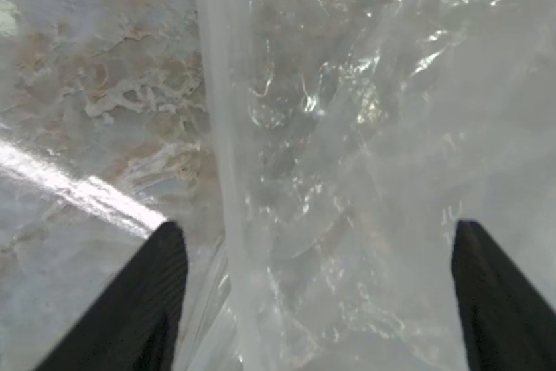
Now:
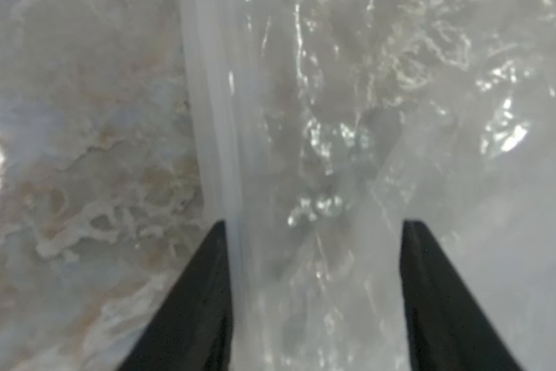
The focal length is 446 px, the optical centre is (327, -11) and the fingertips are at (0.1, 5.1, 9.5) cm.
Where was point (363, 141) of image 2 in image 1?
[328, 55]
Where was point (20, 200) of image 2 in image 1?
[75, 70]
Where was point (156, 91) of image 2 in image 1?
[174, 1]
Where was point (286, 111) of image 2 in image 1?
[270, 28]
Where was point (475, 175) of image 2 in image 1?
[415, 88]
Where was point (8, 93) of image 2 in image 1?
out of view
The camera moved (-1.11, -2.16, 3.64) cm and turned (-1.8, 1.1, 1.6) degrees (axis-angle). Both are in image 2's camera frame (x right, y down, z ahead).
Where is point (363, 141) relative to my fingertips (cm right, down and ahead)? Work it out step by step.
Match in image 1: (328, 55)
Lens distortion: small
Without the rotation = (328, 55) rotated by (1.8, -1.1, -1.6) degrees = (321, 41)
Shift in y = 41 - 141 = -100 px
Pixels from centre = 41 - (-11) = 52 px
Depth = (focal length * move down - pixels from centre * move ahead) / shift = (446 * (-2.16) - 52 * 3.64) / (-100) = (-963.36 - 189.28) / (-100) = -1152.64 / (-100) = 11.5 cm
Right of the camera ≈ 0.9 cm
Down from the camera ≈ 3.6 cm
Offset = (right, down, depth) - fingertips = (0.9, 3.6, 11.5) - (0.1, 5.1, 9.5) = (0.8, -1.5, 2.0) cm
Would the fingertips close on that exact spot? no
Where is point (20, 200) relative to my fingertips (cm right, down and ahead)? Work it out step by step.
Match in image 1: (75, 70)
Lens distortion: small
Without the rotation = (75, 70) rotated by (1.8, -1.1, -1.6) degrees = (67, 64)
Shift in y = 64 - 200 = -136 px
Pixels from centre = 64 - (-11) = 75 px
Depth = (focal length * move down - pixels from centre * move ahead) / shift = (446 * (-2.16) - 75 * 3.64) / (-136) = (-963.36 - 273) / (-136) = -1236.36 / (-136) = 9.1 cm
Right of the camera ≈ -6.3 cm
Down from the camera ≈ 4.0 cm
Offset = (right, down, depth) - fingertips = (-6.3, 4.0, 9.1) - (0.1, 5.1, 9.5) = (-6.4, -1.1, -0.4) cm
Would the fingertips close on that exact spot? no
